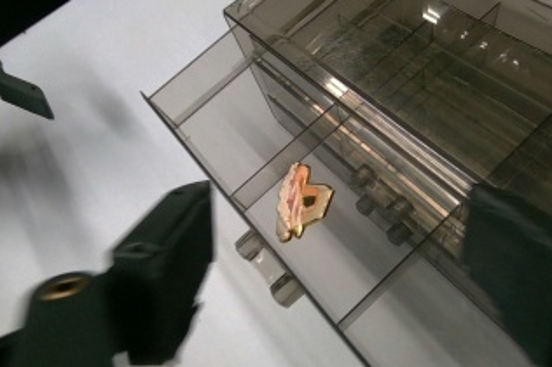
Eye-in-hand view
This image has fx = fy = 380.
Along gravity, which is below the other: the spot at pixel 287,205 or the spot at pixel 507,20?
the spot at pixel 507,20
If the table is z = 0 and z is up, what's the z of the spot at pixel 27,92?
0.077 meters
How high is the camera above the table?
0.231 meters
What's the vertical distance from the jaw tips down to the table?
0.128 meters
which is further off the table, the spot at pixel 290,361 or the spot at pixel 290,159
the spot at pixel 290,159
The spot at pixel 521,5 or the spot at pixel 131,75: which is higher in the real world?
the spot at pixel 521,5
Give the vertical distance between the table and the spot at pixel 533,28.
0.046 meters
